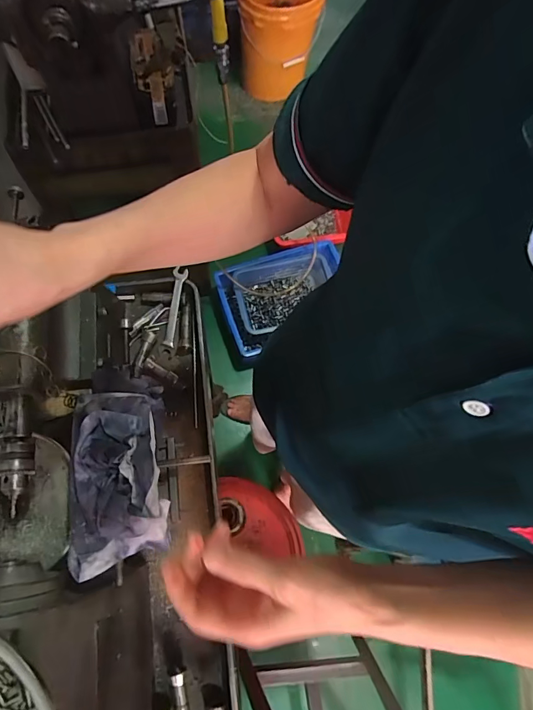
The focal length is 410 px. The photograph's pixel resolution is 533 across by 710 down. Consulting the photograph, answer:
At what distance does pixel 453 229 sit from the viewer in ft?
0.62

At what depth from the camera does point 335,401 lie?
314mm

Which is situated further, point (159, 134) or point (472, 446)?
point (159, 134)

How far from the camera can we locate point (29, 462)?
347 millimetres

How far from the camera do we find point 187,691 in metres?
0.49

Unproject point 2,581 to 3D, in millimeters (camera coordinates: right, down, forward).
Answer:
(-215, 183, 294)

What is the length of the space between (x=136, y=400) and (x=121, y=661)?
0.28m

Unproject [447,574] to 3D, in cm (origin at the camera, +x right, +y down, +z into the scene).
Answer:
(12.1, 15.4, 30.3)

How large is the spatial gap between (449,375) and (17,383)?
0.36m

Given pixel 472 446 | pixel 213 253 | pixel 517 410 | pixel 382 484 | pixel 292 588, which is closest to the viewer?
pixel 517 410

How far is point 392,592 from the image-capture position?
0.904 ft

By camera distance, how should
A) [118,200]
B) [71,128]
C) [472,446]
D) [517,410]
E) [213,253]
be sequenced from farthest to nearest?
[118,200] > [71,128] > [213,253] > [472,446] > [517,410]

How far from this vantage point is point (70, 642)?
31.9cm

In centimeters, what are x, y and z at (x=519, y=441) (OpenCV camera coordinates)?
(10.8, 3.9, 19.8)

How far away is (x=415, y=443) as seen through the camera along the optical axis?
10.12 inches

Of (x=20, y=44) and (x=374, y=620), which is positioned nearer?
(x=374, y=620)

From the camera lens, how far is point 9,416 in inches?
14.03

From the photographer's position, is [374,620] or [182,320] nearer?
[374,620]

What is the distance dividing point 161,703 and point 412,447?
493mm

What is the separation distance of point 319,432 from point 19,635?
28.2cm

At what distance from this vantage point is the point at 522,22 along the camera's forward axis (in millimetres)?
165

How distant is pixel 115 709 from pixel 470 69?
55.3 centimetres

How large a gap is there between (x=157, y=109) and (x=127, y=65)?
95mm
